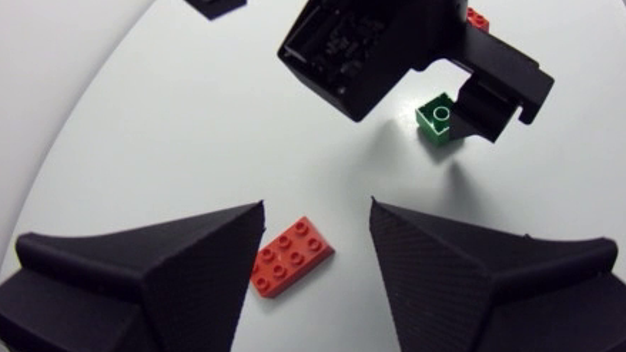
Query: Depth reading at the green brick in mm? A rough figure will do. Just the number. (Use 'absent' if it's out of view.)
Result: 237
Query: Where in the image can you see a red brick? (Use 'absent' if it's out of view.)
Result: (x=290, y=257)
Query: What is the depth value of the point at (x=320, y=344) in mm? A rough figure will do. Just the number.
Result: 216
